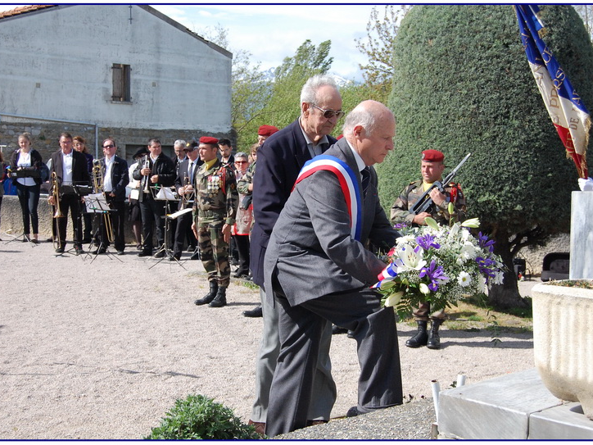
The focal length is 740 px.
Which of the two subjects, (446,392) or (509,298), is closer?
(446,392)

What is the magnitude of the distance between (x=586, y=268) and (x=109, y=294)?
7.48 m

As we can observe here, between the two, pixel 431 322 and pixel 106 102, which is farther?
pixel 106 102

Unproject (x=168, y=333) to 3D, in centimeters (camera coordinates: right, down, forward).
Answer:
(-137, 118, 795)

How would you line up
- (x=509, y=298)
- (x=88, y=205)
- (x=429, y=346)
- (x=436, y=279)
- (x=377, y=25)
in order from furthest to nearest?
(x=377, y=25)
(x=88, y=205)
(x=509, y=298)
(x=429, y=346)
(x=436, y=279)

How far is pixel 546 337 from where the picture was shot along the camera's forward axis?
11.1 ft

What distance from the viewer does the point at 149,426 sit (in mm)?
5003

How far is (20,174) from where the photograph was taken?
14788 mm

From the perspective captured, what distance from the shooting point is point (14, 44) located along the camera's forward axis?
27.3m

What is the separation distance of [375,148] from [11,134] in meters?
26.7

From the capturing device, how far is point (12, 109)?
2786cm

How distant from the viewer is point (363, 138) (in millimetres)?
4081

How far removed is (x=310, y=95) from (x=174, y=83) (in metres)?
27.8

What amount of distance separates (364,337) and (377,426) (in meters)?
0.47

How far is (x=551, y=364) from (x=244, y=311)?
594 centimetres

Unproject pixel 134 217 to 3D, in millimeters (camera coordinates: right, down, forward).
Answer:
(-3271, -99, 14999)

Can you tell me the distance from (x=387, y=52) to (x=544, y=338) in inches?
655

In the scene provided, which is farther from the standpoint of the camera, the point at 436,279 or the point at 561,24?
the point at 561,24

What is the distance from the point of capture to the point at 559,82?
7375 millimetres

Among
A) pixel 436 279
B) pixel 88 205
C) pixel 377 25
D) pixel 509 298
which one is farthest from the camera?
pixel 377 25

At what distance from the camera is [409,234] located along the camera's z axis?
4058mm

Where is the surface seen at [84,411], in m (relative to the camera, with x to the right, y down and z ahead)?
(-1.50, 1.34, 5.24)

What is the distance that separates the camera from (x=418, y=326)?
25.2 feet
